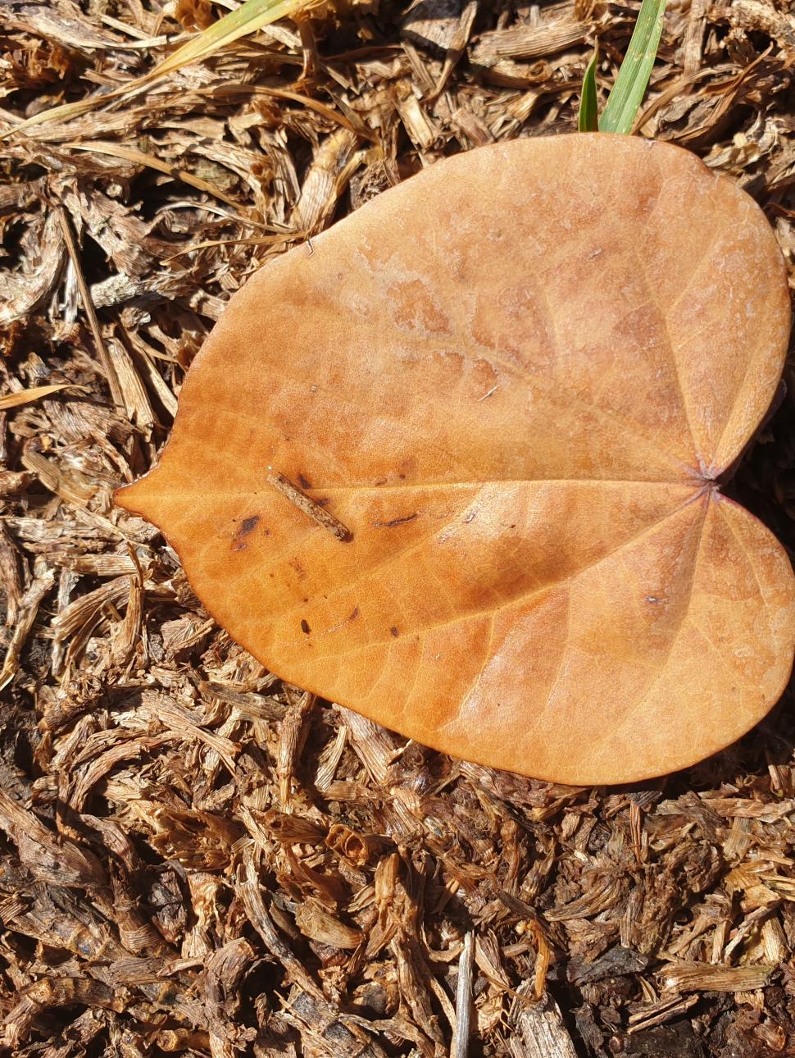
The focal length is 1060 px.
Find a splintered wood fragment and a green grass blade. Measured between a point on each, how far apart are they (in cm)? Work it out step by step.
Splintered wood fragment: at (90, 307), depth ~ 19.4 cm
Green grass blade: at (589, 98), depth ~ 18.1 cm
Difference in the image plane ~ 9.5 cm
Depth difference = 19.4 - 18.1 = 1.3 cm
Total distance = sqrt(difference in the image plane**2 + depth difference**2) = sqrt(9.5**2 + 1.3**2) = 9.6 cm
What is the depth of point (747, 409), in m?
0.159
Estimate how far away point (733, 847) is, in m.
0.189
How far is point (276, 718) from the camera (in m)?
0.195
